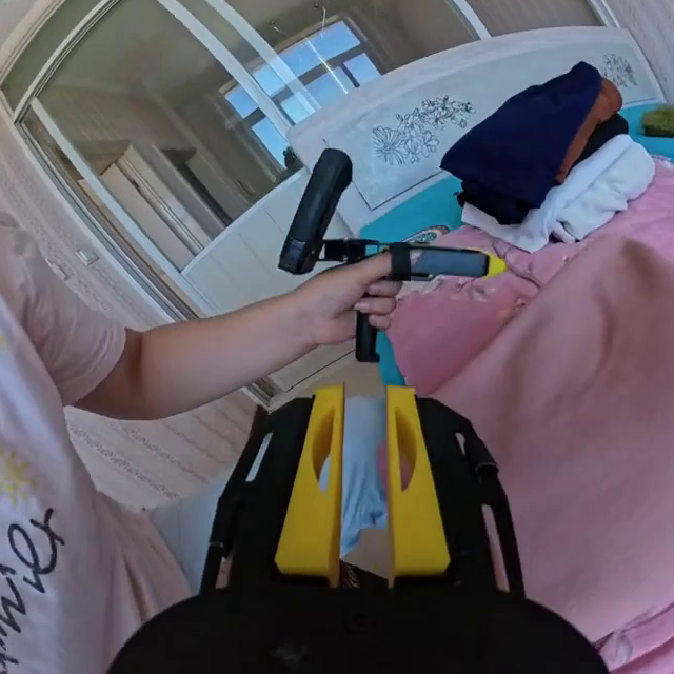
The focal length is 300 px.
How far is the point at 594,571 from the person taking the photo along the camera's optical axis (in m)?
0.103

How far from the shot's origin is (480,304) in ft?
1.310

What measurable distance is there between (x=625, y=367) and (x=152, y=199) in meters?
2.746

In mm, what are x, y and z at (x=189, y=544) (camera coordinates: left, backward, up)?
(174, -256, -223)

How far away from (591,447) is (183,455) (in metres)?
1.377

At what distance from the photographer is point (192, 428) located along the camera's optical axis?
1.253 metres

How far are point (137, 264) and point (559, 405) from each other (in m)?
1.775

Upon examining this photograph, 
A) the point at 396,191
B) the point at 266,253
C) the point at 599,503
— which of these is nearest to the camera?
the point at 599,503

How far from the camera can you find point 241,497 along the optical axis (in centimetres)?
6.9

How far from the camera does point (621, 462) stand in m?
0.141

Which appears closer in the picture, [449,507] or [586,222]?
[449,507]

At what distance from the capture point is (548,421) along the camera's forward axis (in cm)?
21.3

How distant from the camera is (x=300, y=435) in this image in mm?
90

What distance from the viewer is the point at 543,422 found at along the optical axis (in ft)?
0.707

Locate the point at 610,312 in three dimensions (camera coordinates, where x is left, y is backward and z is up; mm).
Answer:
(-293, -238, 42)

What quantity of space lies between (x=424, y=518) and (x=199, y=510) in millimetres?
346

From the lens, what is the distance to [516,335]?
312 mm

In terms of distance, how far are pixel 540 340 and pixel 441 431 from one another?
0.895 ft

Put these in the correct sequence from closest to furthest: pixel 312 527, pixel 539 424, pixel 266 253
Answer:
pixel 312 527 < pixel 539 424 < pixel 266 253

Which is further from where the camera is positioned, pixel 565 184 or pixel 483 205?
pixel 483 205

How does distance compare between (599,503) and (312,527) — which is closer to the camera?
(312,527)

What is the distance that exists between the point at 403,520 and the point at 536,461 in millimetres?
209

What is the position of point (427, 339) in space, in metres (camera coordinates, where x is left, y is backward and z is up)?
(-0.133, -0.428, -0.002)
